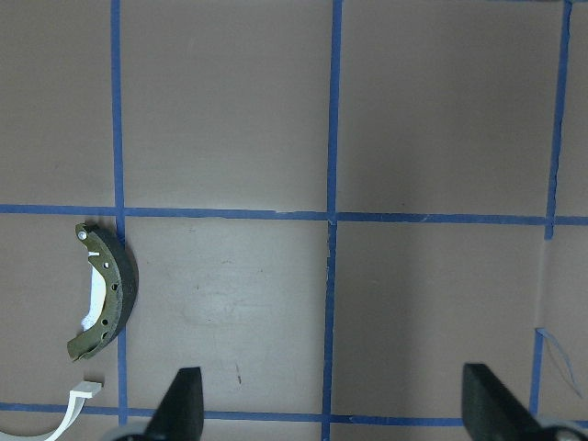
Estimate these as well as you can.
Input: what is distance of the spot at pixel (175, 179) to the camera
Report lengths in inches. Leave out the unit.
Output: 18.7
Input: What distance separates the spot at pixel (281, 360) from the camera in inches? Leave out the unit.
Output: 19.4
Input: What's the range from the camera to the spot at pixel (44, 334) in inches? Leave out the unit.
Output: 19.5
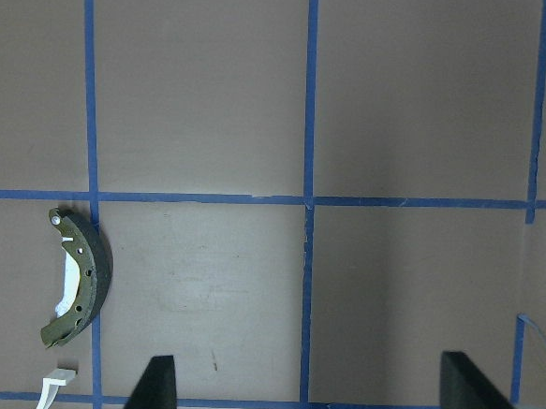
Input: what is distance of the spot at pixel (125, 194) to the camera
Report lengths in inches. Leave out the unit.
Output: 19.0
Input: What distance separates the spot at pixel (391, 227) from the camera in inches? Leave out the unit.
Output: 18.9
Input: What's the range from the camera to the spot at pixel (82, 177) in inches? Leave out the unit.
Output: 18.9
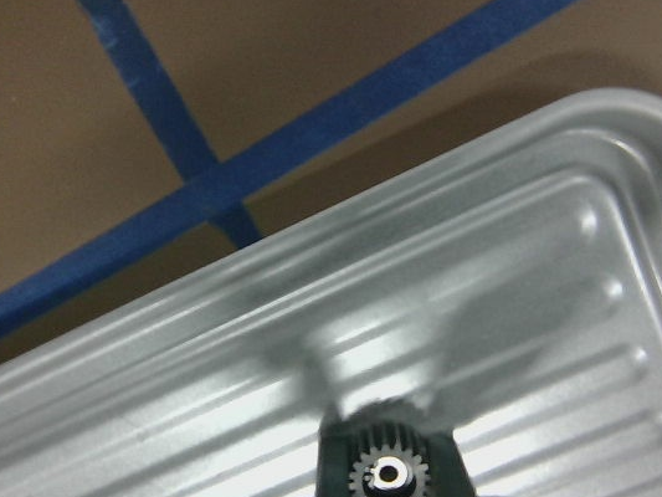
Input: what is distance of the spot at pixel (564, 456) to the camera
Report lengths in inches. Leave out the unit.
Output: 5.9
Input: What distance separates the spot at pixel (198, 467) from the camera in inches? Leave out the unit.
Output: 6.0
Input: What's the range from the camera to the spot at pixel (322, 190) in inches? Leave out the unit.
Output: 5.6
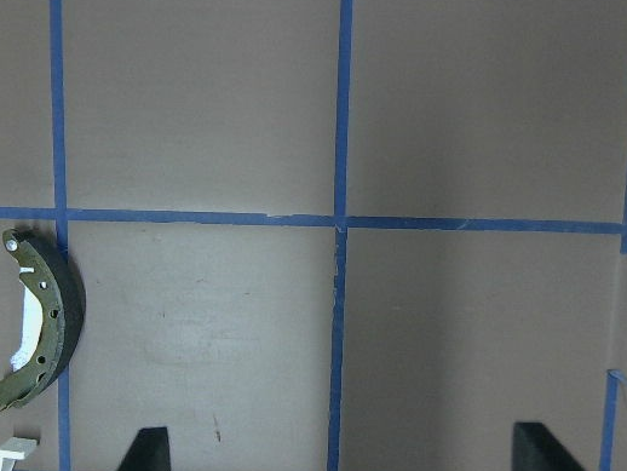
Input: what is distance of the spot at pixel (393, 323) to the camera
Report lengths in inches. Leave out the unit.
Output: 19.2
Input: What distance separates the spot at pixel (598, 315) from the camera in inches? Leave out the unit.
Output: 19.3
Input: What's the range from the camera to the spot at pixel (16, 320) in inches? Leave out the unit.
Output: 19.0
